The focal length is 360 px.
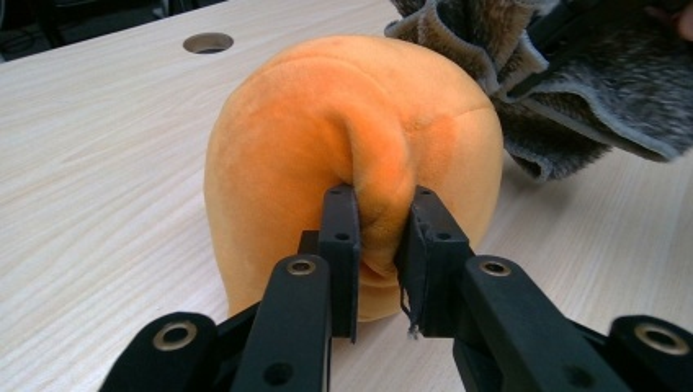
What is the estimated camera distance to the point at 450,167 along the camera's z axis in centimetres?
11.0

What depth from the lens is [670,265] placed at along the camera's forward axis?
0.208m

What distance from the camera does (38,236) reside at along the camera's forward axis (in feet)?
0.640

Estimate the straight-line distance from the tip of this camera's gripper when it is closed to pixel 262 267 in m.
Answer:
0.042

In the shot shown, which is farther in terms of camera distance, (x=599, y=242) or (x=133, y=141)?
(x=133, y=141)

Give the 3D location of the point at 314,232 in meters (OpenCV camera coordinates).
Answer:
(-0.008, 0.010, 0.094)

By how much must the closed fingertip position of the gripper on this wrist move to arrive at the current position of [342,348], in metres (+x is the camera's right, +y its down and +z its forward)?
(-0.012, 0.063, 0.051)

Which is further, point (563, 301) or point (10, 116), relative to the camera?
point (10, 116)

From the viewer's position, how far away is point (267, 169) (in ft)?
0.333

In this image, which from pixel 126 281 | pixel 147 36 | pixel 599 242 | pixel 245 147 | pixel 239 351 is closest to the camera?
pixel 239 351

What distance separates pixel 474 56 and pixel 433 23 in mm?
24

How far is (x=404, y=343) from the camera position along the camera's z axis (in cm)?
16.8

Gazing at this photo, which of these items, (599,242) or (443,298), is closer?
(443,298)

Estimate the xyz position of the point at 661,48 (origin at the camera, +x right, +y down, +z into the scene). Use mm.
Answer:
(127, -60, 143)

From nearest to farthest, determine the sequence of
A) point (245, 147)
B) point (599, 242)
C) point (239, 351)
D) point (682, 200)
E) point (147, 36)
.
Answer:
point (239, 351) → point (245, 147) → point (599, 242) → point (682, 200) → point (147, 36)

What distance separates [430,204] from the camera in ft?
0.303

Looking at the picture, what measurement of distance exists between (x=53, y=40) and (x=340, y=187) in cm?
140.9

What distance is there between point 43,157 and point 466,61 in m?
0.273

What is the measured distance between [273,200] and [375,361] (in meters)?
0.100

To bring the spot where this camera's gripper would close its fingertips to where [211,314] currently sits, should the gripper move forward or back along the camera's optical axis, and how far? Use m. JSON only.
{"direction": "forward", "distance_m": 0.058}

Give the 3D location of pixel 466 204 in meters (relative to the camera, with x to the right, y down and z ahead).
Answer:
(0.042, 0.003, 0.123)

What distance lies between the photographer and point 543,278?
197 mm

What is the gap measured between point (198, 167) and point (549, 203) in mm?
238

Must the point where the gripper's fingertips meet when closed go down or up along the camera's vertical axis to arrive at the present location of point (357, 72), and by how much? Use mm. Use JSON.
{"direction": "up", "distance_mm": 41}

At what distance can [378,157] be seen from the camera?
0.091 m

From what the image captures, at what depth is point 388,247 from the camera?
9.6 cm

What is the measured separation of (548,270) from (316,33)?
1.069ft
